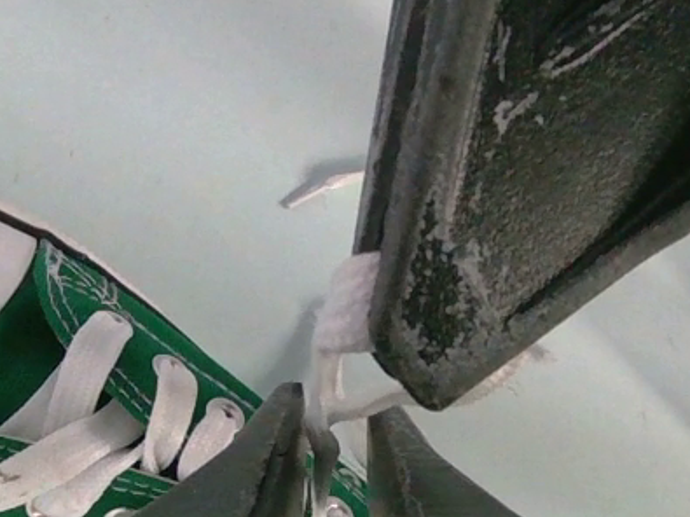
The depth of the spot at pixel (x=427, y=152) is 7.2 centimetres.
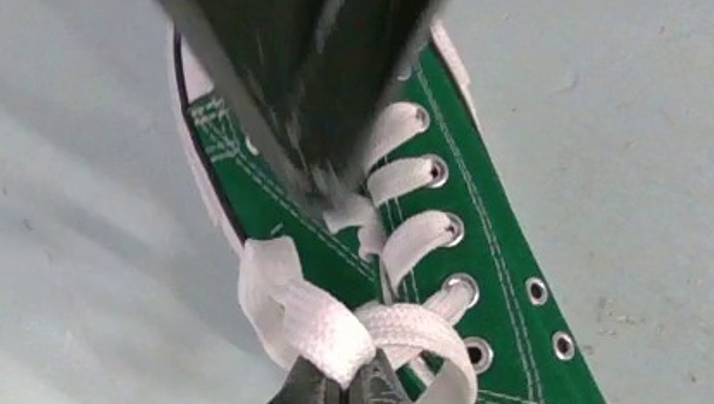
The depth of the spot at pixel (x=513, y=64) is 26.3 centimetres.
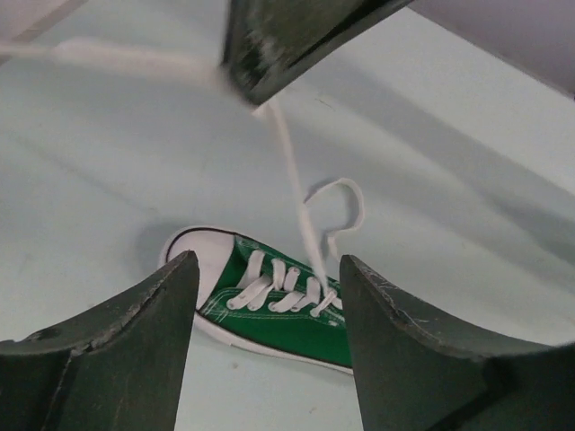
The depth of the spot at pixel (x=42, y=308) is 31.9 centimetres.
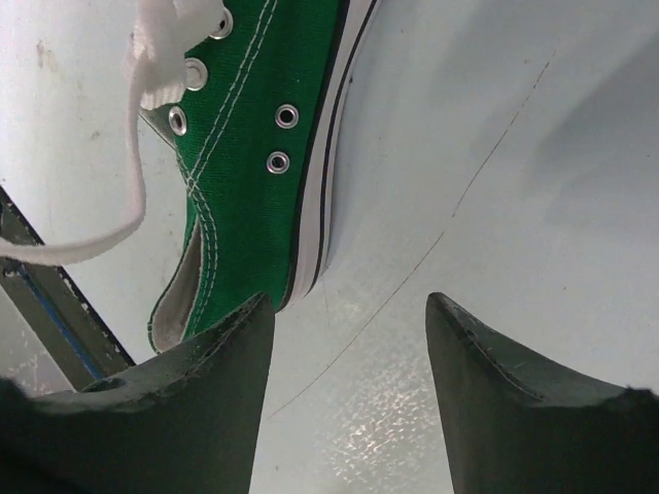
The depth of the spot at pixel (x=418, y=118) is 17.1 centimetres.
